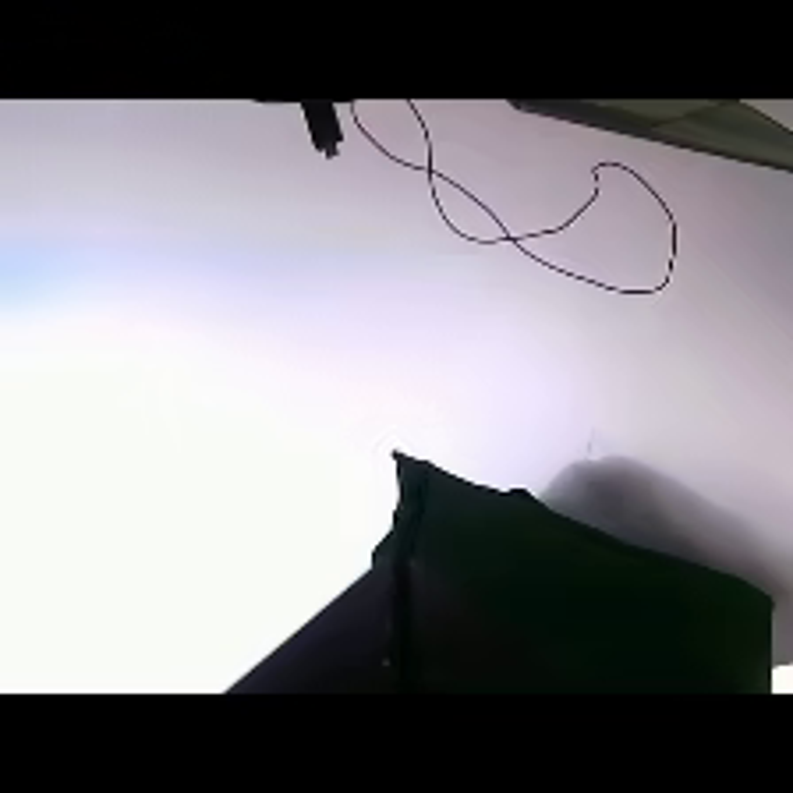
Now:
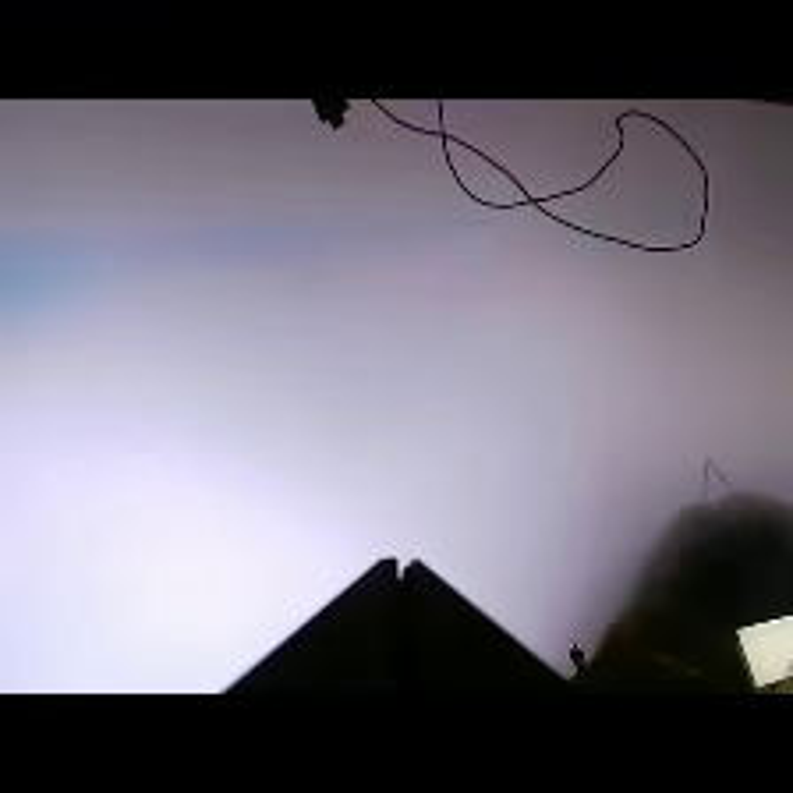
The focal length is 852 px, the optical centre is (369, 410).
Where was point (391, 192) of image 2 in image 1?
[378, 221]
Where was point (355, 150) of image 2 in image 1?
[347, 179]
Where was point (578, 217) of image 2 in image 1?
[553, 257]
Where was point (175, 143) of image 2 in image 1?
[178, 161]
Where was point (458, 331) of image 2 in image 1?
[434, 353]
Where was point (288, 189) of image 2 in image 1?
[282, 211]
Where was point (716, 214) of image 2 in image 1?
[683, 265]
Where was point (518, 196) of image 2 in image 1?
[498, 232]
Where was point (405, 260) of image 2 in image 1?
[388, 284]
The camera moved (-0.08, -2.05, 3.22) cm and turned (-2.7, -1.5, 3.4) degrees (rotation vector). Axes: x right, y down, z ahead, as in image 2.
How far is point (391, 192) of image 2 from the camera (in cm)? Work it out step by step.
Match in image 1: (378, 221)
Lens distortion: small
Without the rotation = (378, 221) rotated by (2.7, 1.5, -3.4) degrees = (388, 177)
Disparity in y = 177 - 192 = -15 px
Pixels from centre = 177 - 410 = -233 px
Depth = (focal length × move down - pixels from centre × move ahead) / disparity = (852 × (-2.05) - (-233) × 3.22) / (-15) = (-1746.6 - (-750.26)) / (-15) = -996.34 / (-15) = 66.4 cm
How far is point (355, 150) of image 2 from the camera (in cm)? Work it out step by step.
Match in image 1: (347, 179)
Lens distortion: small
Without the rotation = (347, 179) rotated by (2.7, 1.5, -3.4) degrees = (354, 137)
Disparity in y = 137 - 150 = -13 px
Pixels from centre = 137 - 410 = -273 px
Depth = (focal length × move down - pixels from centre × move ahead) / disparity = (852 × (-2.05) - (-273) × 3.22) / (-13) = (-1746.6 - (-879.06)) / (-13) = -867.54 / (-13) = 66.7 cm
